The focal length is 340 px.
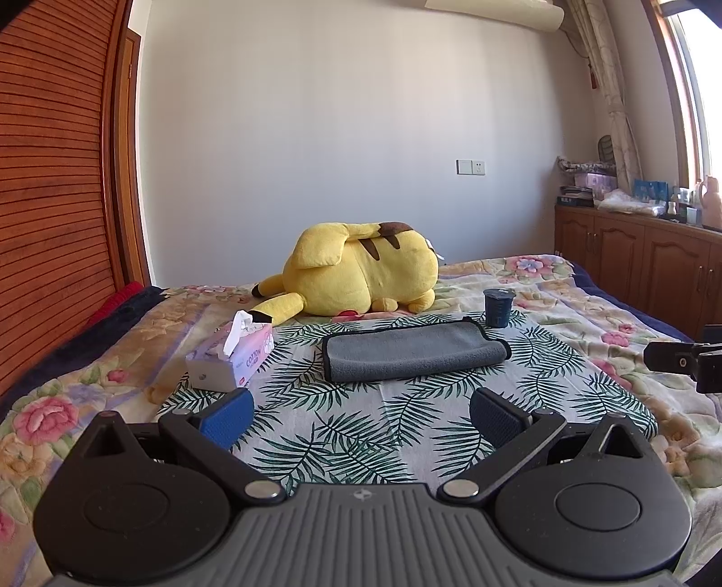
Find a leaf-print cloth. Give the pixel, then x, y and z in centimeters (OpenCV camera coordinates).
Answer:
(361, 434), at (-0.3, 13.9, 37.0)

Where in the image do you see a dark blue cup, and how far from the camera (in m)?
(497, 307), 0.626 m

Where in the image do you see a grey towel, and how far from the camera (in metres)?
[413,355], 0.533 metres

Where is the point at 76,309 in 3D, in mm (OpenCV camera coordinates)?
(-700, -8, 592)

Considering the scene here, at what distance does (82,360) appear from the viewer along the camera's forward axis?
47.8 centimetres

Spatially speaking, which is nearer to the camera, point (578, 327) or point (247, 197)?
point (578, 327)

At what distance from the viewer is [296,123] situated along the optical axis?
60.99 inches

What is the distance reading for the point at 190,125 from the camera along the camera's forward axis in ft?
4.849

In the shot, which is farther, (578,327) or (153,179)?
(153,179)

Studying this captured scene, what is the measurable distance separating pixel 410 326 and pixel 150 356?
52.7 centimetres

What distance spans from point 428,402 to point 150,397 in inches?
17.12

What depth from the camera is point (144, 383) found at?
1.604 feet

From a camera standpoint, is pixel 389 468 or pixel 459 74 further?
pixel 459 74

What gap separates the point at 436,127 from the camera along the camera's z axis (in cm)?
160.7

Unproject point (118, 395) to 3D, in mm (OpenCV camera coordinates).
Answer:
(-407, 137, 436)

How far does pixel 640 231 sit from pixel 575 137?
0.932 m

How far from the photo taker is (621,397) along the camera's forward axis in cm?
36.8

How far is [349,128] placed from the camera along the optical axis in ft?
5.192

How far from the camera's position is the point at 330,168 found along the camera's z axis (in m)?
1.651

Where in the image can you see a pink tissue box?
[233,357]

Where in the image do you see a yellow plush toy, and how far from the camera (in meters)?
(361, 280), 0.790 meters

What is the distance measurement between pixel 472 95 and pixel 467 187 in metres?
0.564
